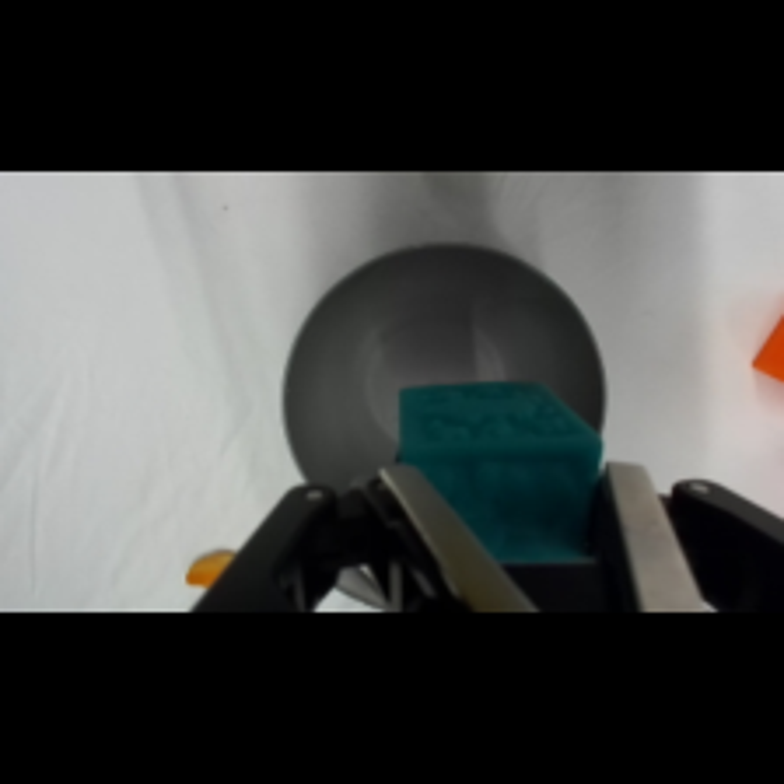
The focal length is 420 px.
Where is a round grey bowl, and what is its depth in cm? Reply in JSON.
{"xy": [351, 358], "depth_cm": 27.6}
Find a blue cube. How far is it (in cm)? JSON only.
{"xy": [498, 463], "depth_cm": 11.7}
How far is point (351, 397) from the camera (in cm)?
28.4
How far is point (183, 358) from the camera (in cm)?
29.3
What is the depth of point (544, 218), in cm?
26.3
